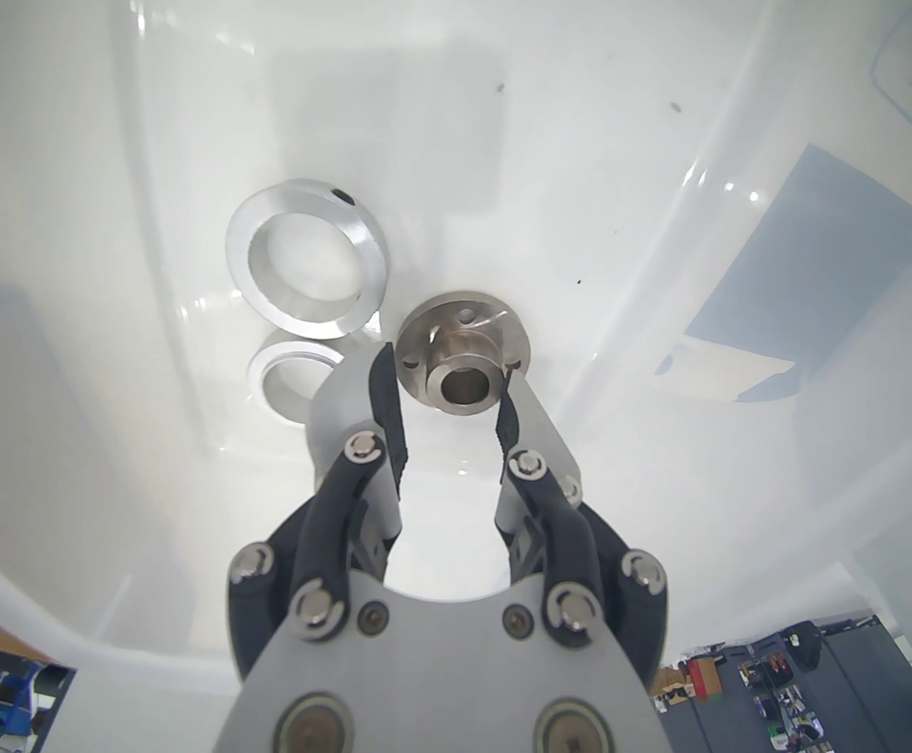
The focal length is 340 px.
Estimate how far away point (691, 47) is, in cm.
8.5
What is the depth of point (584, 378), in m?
0.156
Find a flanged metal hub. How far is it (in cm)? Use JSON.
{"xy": [457, 356], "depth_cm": 12.2}
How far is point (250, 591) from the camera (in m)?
0.065
